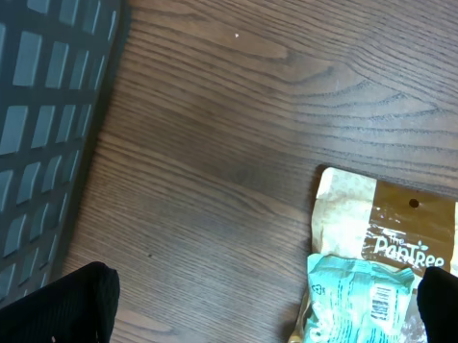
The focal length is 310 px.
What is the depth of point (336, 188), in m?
0.251
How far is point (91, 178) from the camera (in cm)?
28.5
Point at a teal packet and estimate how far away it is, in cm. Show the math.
Position in the image: (360, 291)
Edges: (311, 298), (408, 303)
Span in the image = sqrt((408 - 311)^2 + (303 - 298)^2) = 97 px
Actual span: about 7.3 cm
Depth = focal length * actual span / span in the image = 310 * 7.3 / 97 = 23.3 cm
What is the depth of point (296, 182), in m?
0.274
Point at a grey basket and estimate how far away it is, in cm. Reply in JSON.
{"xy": [38, 46], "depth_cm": 15.1}
